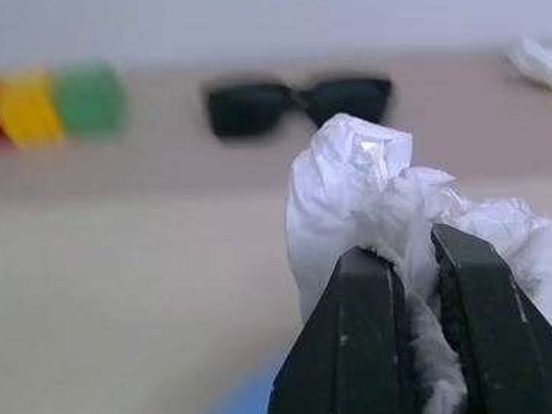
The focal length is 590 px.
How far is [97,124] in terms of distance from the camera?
17.80 inches

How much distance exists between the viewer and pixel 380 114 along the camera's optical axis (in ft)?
1.365

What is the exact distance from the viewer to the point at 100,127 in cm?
45.4

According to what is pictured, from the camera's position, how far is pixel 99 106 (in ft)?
1.460

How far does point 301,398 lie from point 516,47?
1.680 ft

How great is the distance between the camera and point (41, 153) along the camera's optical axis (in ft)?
1.492

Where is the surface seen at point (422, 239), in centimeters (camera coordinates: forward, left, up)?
(8.4, -2.1, -0.5)

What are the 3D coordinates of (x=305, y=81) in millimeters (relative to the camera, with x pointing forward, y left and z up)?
(497, -26, 104)

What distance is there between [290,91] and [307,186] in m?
0.330

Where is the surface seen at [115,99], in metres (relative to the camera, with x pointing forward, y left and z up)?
(0.454, 0.115, 0.079)

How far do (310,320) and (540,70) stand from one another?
1.396ft

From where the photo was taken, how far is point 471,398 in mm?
58

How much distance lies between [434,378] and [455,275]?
14 millimetres

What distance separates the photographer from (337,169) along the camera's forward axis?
0.373ft

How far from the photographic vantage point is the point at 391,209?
0.097 meters

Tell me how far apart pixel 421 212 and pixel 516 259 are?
22 millimetres

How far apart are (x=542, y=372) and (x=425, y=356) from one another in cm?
1.4

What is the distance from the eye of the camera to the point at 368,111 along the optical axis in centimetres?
41.6
